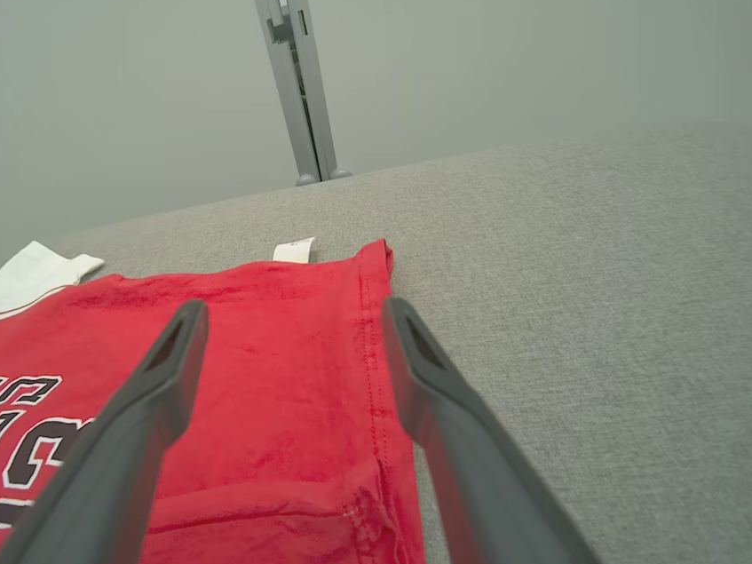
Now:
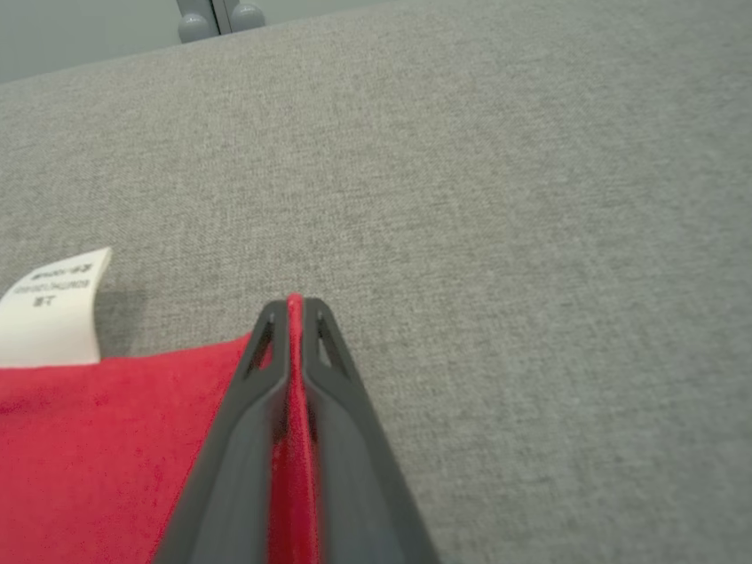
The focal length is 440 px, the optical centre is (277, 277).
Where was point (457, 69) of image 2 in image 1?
[450, 183]
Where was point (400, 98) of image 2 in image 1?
[424, 193]
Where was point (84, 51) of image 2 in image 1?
[234, 197]
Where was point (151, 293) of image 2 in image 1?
[325, 250]
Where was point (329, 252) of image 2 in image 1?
[392, 237]
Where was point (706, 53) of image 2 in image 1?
[564, 170]
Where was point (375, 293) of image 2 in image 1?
[409, 245]
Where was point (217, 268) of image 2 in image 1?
[349, 243]
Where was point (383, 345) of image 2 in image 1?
[411, 256]
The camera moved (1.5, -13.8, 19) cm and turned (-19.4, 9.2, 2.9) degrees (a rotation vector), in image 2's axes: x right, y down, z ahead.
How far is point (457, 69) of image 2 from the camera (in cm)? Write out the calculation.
Same point in image 1: (450, 183)
Lens distortion: small
With the camera's turn undone = (450, 183) rotated by (19.4, -9.2, -2.9) degrees = (381, 9)
Shift in x = 381 − 457 = -76 px
Pixels from centre = 381 − 277 = 104 px
Depth = (focal length × move right − pixels from centre × move ahead) / shift = (440 × 1.5 − 104 × 19) / (-76) = (660 − 1976) / (-76) = -1316 / (-76) = 17.3 cm
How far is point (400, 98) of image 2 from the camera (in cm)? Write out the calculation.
Same point in image 1: (424, 193)
Lens distortion: small
With the camera's turn undone = (424, 193) rotated by (19.4, -9.2, -2.9) degrees = (354, 22)
Shift in y = 22 − 98 = -76 px
Pixels from centre = 22 − 277 = -255 px
Depth = (focal length × move down − pixels from centre × move ahead) / shift = (440 × (-13.8) − (-255) × 19) / (-76) = (-6072 − (-4845)) / (-76) = -1227 / (-76) = 16.1 cm
